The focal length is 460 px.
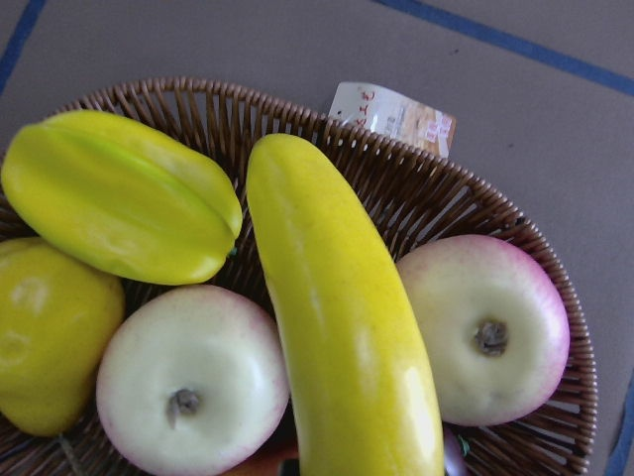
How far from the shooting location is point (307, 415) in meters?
0.12

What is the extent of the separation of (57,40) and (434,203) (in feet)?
0.78

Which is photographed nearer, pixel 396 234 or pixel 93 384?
pixel 93 384

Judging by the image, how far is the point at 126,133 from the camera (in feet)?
0.64

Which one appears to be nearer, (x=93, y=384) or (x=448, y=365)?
(x=448, y=365)

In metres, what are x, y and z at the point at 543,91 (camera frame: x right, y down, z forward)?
(0.134, -0.086, 0.272)

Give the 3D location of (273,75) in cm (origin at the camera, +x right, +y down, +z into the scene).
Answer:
(-2.6, -9.5, 27.0)

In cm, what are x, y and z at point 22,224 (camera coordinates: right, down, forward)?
(-14.9, -0.6, 23.0)

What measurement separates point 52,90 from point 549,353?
29.1cm

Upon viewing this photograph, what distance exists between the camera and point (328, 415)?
0.377 feet

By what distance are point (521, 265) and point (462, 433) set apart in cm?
11.2

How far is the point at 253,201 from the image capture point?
15.5cm

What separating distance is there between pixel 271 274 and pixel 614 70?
0.26 metres

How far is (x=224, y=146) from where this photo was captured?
0.787 feet

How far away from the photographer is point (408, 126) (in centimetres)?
26.1

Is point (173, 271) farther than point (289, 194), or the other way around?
point (173, 271)

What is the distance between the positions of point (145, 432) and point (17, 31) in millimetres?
248

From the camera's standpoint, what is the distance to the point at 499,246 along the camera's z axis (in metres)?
0.19

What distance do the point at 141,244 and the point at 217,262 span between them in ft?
0.10

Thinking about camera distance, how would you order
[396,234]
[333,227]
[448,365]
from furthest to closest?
[396,234], [448,365], [333,227]

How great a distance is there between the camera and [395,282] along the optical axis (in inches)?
5.13

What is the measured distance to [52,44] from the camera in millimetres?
270

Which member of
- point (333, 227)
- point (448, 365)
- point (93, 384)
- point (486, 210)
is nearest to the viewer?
point (333, 227)
